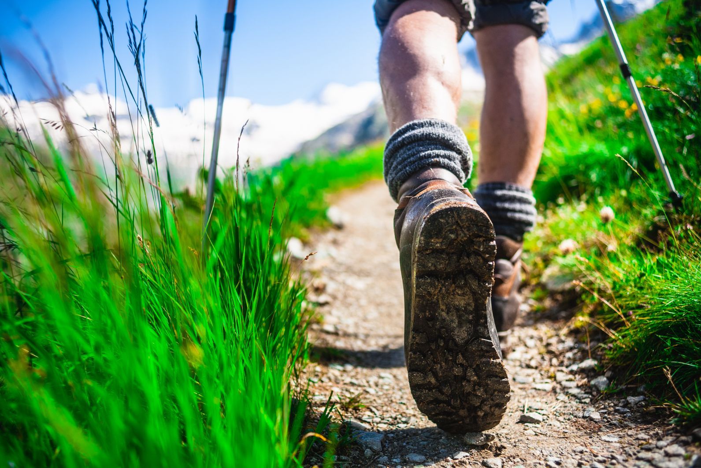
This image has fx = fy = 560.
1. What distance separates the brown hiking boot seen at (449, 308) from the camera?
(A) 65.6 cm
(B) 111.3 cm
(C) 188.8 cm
A
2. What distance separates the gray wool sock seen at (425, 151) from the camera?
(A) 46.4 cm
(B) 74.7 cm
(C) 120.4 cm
B
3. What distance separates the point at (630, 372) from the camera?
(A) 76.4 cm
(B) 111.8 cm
A
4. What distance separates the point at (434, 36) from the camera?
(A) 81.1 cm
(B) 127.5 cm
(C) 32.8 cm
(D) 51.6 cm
A
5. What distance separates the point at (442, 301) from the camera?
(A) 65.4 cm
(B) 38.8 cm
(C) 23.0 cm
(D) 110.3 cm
A
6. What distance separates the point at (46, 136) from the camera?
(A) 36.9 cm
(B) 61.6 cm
B
